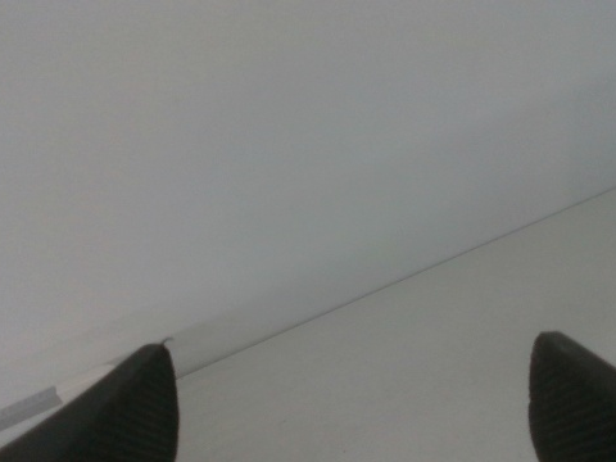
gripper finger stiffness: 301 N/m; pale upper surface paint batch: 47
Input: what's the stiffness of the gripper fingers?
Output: the gripper fingers have a stiffness of 301 N/m.
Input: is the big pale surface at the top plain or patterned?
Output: plain, no pattern
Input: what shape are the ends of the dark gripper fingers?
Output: rounded
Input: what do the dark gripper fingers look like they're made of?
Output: maybe black plastic or rubber
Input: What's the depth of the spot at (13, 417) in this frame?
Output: 617mm
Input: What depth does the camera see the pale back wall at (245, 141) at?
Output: 557mm
